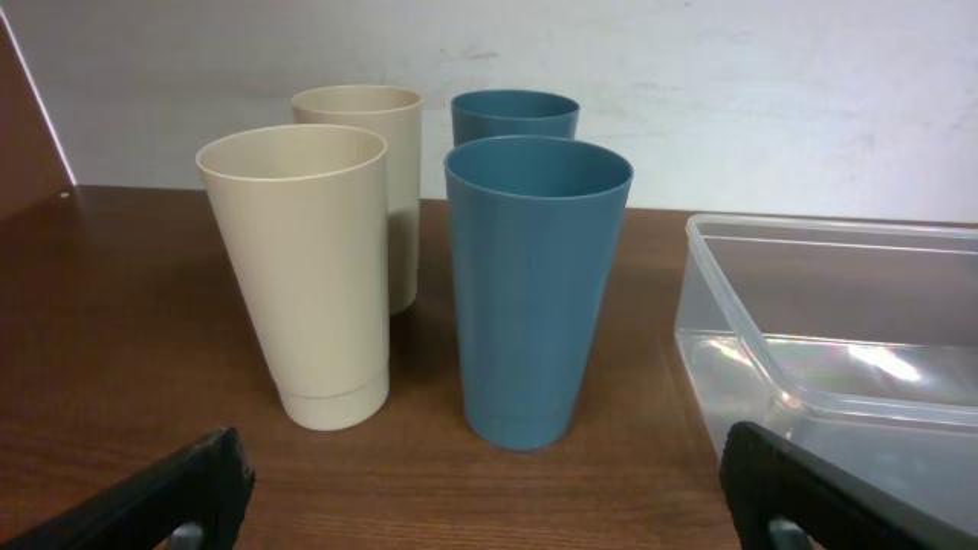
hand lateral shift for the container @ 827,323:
263mm to the right
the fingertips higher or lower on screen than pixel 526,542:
higher
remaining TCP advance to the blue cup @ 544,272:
129mm
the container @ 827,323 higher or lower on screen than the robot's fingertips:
higher
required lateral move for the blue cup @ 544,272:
right
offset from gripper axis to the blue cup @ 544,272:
25mm to the right, then 24mm down
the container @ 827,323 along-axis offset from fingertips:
259mm
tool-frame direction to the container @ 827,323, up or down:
down
